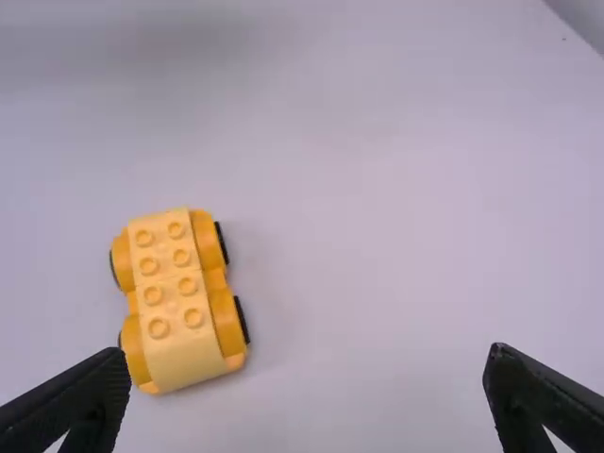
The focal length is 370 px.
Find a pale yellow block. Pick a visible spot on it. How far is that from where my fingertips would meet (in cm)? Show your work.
Where the fingertips would meet: at (305, 366), depth: about 9.5 cm
Pale yellow block: at (162, 240), depth: about 18.9 cm
Ahead = object depth - fingertip depth = 18.9 - 9.5 = 9.4 cm
Right of the fingertips: about -7.2 cm
Down from the fingertips: about -3.0 cm
Total distance = sqrt(ahead^2 + right^2 + down^2) = sqrt(9.4^2 + (-7.2)^2 + (-3.0)^2) = 12.2 cm
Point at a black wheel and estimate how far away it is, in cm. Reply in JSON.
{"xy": [217, 224], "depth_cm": 21.8}
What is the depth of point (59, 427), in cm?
7.0
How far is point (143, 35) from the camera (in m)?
0.324
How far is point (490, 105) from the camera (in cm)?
30.9
